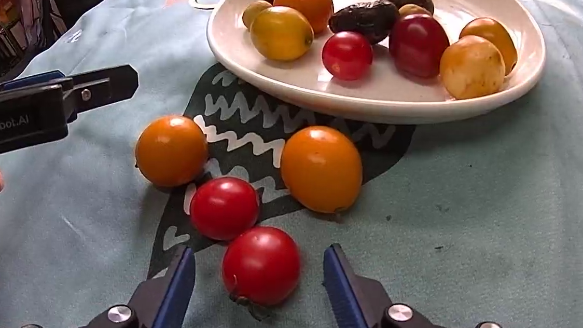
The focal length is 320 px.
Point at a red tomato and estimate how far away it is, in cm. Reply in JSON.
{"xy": [225, 204], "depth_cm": 13.2}
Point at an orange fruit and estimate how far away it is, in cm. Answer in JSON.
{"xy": [170, 150], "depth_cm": 15.2}
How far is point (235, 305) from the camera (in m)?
0.124
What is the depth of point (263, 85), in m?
0.155
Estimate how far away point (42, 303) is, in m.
0.140
